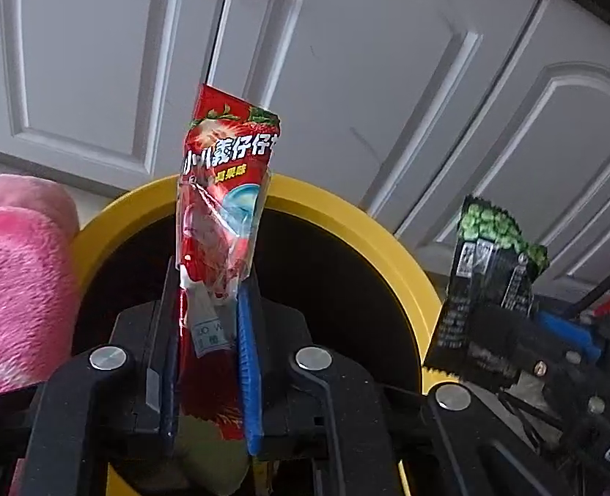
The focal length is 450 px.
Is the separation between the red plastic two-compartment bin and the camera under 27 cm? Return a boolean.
I can't spot any red plastic two-compartment bin.

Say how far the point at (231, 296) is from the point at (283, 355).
Somewhere around 2.4 cm.

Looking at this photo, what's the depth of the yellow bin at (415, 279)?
Looks like 33.5 cm.

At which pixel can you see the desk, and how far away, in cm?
I can't answer that: there isn't a desk in the photo.

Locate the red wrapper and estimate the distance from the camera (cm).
(224, 198), 11.8 cm

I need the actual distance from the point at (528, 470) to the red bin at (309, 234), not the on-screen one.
I can't answer that: there isn't a red bin in the photo.

